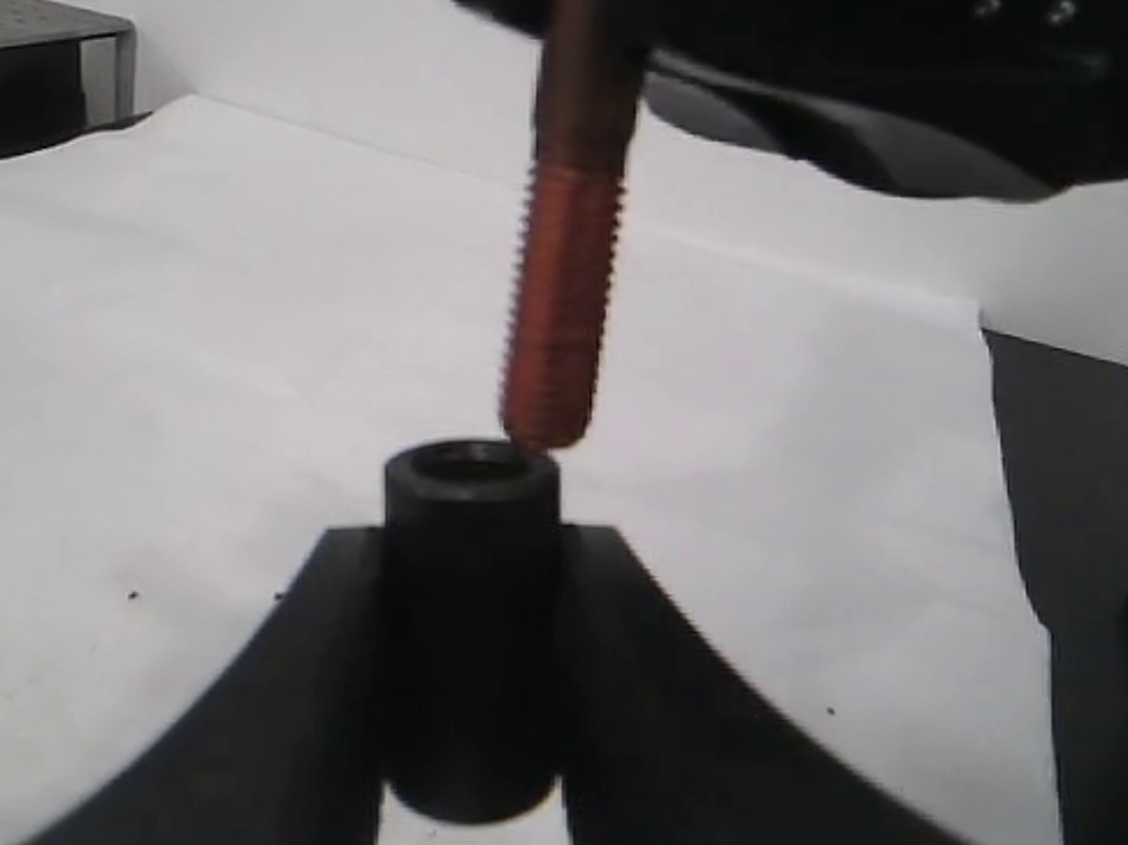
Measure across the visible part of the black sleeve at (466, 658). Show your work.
Physical size ≈ 3.6 cm
Endpoints: (461, 825), (473, 440)
Apparent size = √((473 - 461)² + (825 - 440)²) = 385 px
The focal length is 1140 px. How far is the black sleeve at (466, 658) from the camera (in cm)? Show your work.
Distance from the camera = focal length × physical size / apparent size = 1140 × 3.6 / 385 = 10.7 cm
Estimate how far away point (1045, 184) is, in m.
0.125
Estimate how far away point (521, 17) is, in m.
0.100
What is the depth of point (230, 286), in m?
0.582
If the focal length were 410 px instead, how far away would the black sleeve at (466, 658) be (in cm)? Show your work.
Distance from the camera = focal length × physical size / apparent size = 410 × 3.6 / 385 = 3.8 cm
